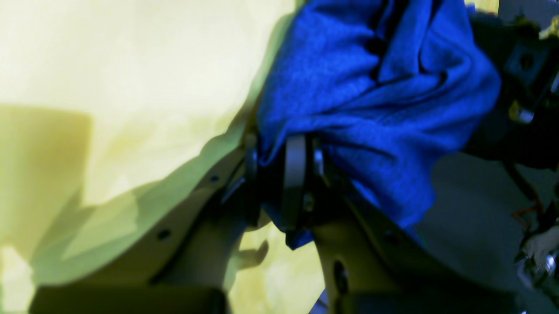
i need the depth for the surface at [254, 17]
10.3 cm

Tell which is farther away: the surface at [37, 80] or the surface at [209, 139].
The surface at [209, 139]

Say the depth of the surface at [194, 47].
8.9 cm

How far does the camera sit from the surface at [183, 113]?
9.3 cm

What depth does the camera see the surface at [144, 171] at?
8.9 cm

How far does the camera sit from the surface at [197, 113]?
9.7 cm

Determine the distance from the surface at [37, 80] to the surface at [183, 113].
4.1 cm

